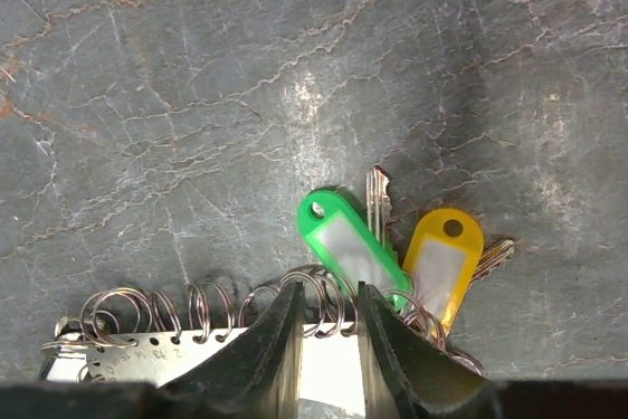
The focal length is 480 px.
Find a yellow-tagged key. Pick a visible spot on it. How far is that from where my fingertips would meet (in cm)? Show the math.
Where the fingertips would meet: pixel (329, 293), depth ≈ 14.9 cm
Yellow-tagged key: pixel (445, 249), depth ≈ 15.3 cm
Ahead = object depth - fingertip depth = 15.3 - 14.9 = 0.4 cm
Right of the fingertips ≈ 3.6 cm
Down from the fingertips ≈ -1.3 cm
Straight-line distance = √(ahead² + right² + down²) = √(0.4² + 3.6² + (-1.3)²) = 3.8 cm
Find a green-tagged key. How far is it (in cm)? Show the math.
Position in the image: (346, 247)
Edge pixels: (307, 197), (382, 290)
Size in pixels = √((382 - 307)² + (290 - 197)²) = 119 px
True size ≈ 4.0 cm
Distance = focal length · true size / size in pixels = 480 · 4.0 / 119 = 16.1 cm
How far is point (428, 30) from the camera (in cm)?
13.5
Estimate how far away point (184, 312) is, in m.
0.196
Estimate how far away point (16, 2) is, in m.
0.162
